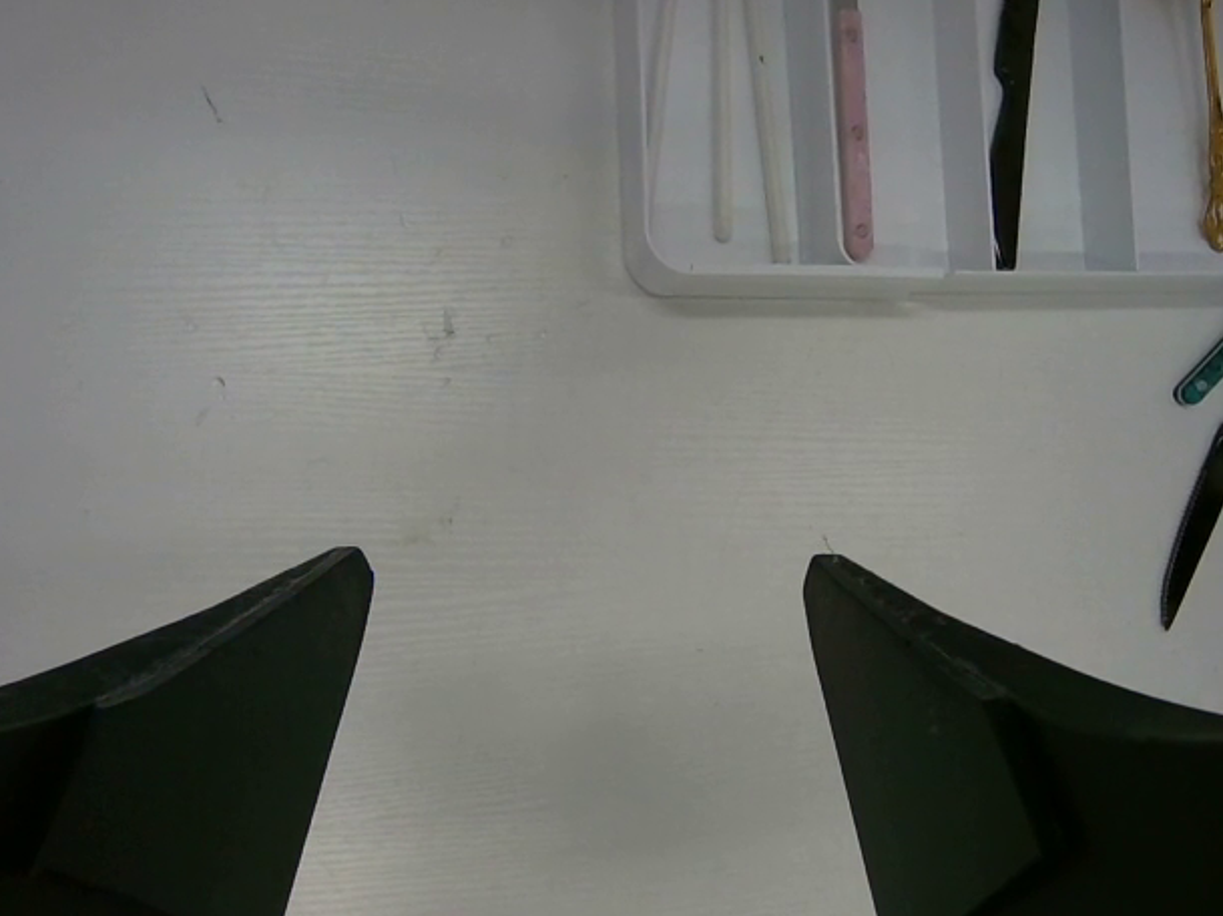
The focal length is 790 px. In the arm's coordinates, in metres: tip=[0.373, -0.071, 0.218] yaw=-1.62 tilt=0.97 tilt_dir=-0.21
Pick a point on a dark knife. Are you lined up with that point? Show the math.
Dark knife: at (1015, 49)
Where the gripper would land, going straight down: (501, 547)
Offset right in the picture ~ 0.250 m
Offset up in the picture ~ 0.250 m
Picture right, in the arm's axes = (cos(yaw), sin(yaw)) = (cos(-1.62), sin(-1.62)) = (-0.049, -0.999)
Picture up, in the arm's axes = (-sin(yaw), cos(yaw)) = (0.999, -0.049)
Move = offset right * picture right + offset up * picture up = 0.250 * (-0.049, -0.999) + 0.250 * (0.999, -0.049) = (0.237, -0.262) m
Target = tip + move = (0.373, -0.071) + (0.237, -0.262) = (0.610, -0.333) m
Distance to move = sqrt(0.237**2 + (-0.262)**2) = 0.353 m
Lined up (within 0.02 m)? 0.353 >= 0.02, so no
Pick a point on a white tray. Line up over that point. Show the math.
White tray: at (1113, 203)
Where the gripper would land, going straight down: (501, 547)
Offset right in the picture ~ 0.311 m
Offset up in the picture ~ 0.177 m
Picture right, in the arm's axes = (cos(yaw), sin(yaw)) = (cos(-1.62), sin(-1.62)) = (-0.049, -0.999)
Picture up, in the arm's axes = (-sin(yaw), cos(yaw)) = (0.999, -0.049)
Move = offset right * picture right + offset up * picture up = 0.311 * (-0.049, -0.999) + 0.177 * (0.999, -0.049) = (0.162, -0.319) m
Target = tip + move = (0.373, -0.071) + (0.162, -0.319) = (0.535, -0.390) m
Distance to move = sqrt(0.162**2 + (-0.319)**2) = 0.358 m
Lined up to begin with (within 0.02 m)? 0.358 >= 0.02, so no
